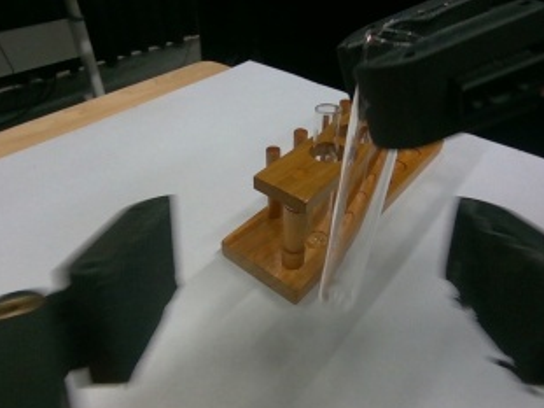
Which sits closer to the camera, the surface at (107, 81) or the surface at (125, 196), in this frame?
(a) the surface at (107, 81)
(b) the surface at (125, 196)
b
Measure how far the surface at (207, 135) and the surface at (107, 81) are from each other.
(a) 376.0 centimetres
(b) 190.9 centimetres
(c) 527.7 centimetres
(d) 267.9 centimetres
b
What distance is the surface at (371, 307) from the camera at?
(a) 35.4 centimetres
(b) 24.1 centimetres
b
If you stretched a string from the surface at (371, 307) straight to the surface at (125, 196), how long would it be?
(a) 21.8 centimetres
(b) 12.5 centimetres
a
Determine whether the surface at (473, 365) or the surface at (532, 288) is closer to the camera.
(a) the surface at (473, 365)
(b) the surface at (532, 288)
b
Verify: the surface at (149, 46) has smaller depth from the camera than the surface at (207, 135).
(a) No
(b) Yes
a
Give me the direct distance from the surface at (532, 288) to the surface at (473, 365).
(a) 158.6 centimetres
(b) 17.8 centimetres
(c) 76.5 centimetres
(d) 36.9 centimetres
b
